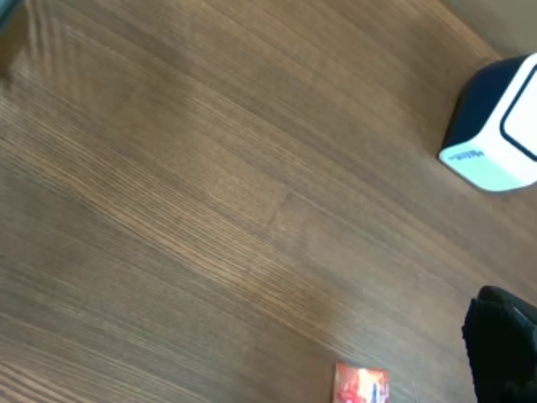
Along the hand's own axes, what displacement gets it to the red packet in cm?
13.3 centimetres to the right / 33.2 centimetres down / 24.7 centimetres forward
